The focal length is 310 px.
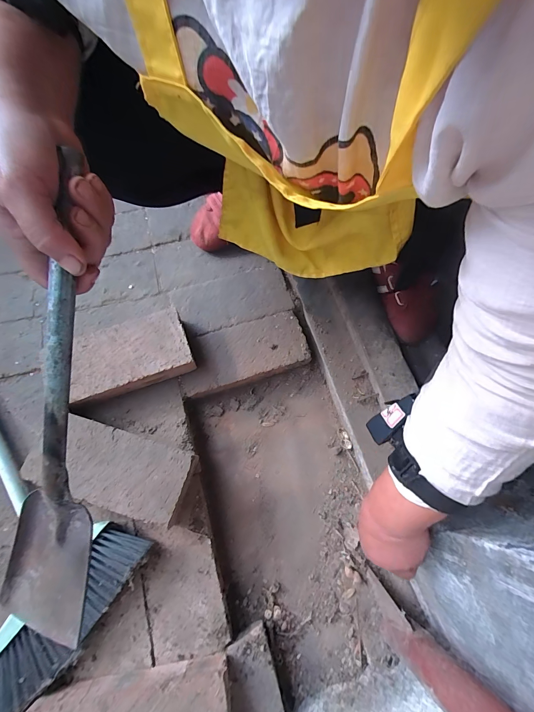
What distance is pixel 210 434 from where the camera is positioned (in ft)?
1.869

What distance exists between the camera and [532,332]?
17.8cm

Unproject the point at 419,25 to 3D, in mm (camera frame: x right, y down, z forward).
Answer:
(58, -127, 120)

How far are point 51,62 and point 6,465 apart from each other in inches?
20.24

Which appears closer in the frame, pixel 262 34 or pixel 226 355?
pixel 262 34

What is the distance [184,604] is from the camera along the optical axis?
1.461ft

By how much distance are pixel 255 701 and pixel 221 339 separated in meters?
0.515

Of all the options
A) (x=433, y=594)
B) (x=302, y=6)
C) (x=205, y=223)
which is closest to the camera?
(x=302, y=6)

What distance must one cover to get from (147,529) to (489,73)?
1.879 feet

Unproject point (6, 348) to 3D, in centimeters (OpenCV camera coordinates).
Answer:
(-46.4, -1.3, 55.8)

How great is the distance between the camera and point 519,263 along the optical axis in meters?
0.161

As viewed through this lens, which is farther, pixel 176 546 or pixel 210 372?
pixel 210 372

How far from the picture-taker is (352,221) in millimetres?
385

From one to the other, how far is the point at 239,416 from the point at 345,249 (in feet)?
1.111

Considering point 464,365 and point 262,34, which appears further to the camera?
point 464,365

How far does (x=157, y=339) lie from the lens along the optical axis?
52.3 cm

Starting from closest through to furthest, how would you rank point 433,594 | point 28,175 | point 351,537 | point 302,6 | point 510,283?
point 302,6, point 510,283, point 28,175, point 433,594, point 351,537

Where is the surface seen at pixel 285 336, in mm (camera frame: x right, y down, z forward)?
(35, -37, 585)

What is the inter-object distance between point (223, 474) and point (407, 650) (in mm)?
339

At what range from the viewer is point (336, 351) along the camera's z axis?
575 millimetres

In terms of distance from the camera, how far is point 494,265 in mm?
173

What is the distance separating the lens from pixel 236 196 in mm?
415

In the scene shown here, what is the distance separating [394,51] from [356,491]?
550 millimetres
